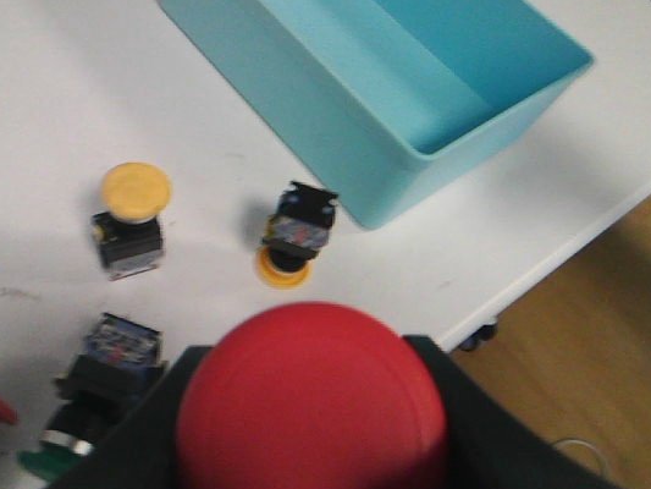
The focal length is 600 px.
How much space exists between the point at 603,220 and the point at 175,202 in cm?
37.8

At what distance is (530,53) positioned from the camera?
20.97 inches

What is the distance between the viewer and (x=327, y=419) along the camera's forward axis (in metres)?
0.082

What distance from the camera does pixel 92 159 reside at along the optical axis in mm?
412

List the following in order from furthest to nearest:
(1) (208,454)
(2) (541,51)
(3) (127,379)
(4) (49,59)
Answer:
(2) (541,51)
(4) (49,59)
(3) (127,379)
(1) (208,454)

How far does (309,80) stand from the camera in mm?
416

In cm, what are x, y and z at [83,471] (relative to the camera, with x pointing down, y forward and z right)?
(2.8, 7.5, -2.9)

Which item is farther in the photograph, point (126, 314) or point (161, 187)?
point (126, 314)

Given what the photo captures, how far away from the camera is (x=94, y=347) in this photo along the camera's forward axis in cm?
29.5

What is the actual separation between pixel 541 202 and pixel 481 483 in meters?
0.493

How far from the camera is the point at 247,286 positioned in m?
0.403

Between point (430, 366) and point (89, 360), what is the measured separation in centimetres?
23.3

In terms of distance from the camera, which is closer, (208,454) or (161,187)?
(208,454)

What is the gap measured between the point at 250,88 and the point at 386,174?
0.141 metres

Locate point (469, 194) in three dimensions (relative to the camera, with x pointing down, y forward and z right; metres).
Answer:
(-0.042, 0.508, 0.122)

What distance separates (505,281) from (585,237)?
0.355 ft

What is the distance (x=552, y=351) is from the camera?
1.360m

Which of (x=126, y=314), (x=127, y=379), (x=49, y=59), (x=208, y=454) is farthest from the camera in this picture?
(x=49, y=59)

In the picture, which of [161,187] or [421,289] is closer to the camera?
[161,187]

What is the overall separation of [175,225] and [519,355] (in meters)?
1.088

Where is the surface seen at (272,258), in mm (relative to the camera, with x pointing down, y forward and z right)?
(9, 403, -35)

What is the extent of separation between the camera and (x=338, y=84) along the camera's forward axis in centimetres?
39.7

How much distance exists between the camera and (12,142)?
0.399 meters
